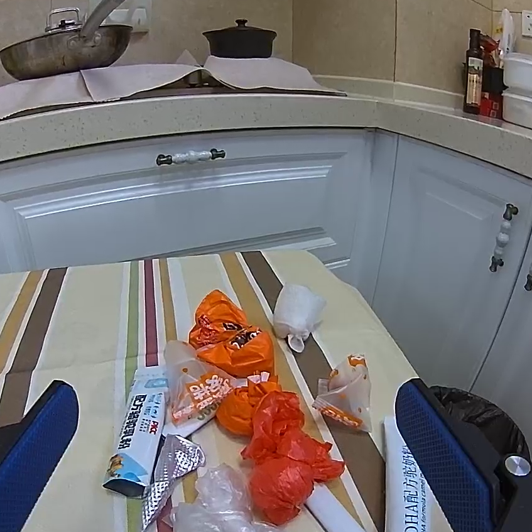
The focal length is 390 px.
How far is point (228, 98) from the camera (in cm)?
60.2
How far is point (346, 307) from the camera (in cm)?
44.4
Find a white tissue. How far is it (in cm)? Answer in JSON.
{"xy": [298, 308], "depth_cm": 37.9}
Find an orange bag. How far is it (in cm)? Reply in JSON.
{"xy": [222, 336], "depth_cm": 34.1}
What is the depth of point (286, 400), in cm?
26.5
